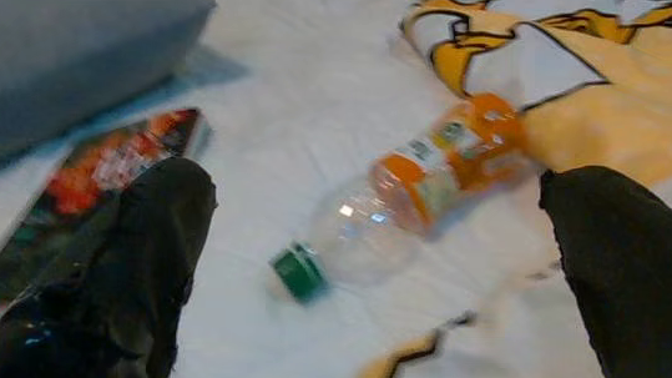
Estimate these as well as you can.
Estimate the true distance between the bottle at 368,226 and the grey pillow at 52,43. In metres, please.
0.339 metres

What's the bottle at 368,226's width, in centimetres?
5.3 centimetres

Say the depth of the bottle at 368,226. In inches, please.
13.0 inches

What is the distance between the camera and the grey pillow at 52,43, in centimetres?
46.1 centimetres

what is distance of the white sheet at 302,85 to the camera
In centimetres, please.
50.9 centimetres

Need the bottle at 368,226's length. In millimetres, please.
171 millimetres

